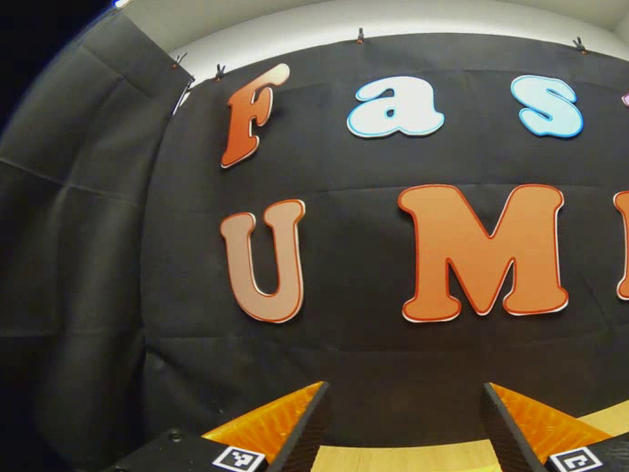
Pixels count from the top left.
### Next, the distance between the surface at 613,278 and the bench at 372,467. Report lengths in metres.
0.734

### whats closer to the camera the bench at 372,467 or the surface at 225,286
bench at 372,467

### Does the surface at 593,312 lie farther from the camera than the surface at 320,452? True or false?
false

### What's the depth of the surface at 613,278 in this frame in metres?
0.377

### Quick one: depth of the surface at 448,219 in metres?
0.542

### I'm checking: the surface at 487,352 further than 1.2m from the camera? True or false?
false

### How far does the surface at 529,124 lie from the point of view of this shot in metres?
0.518

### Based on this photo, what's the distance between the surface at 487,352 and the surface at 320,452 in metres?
0.486

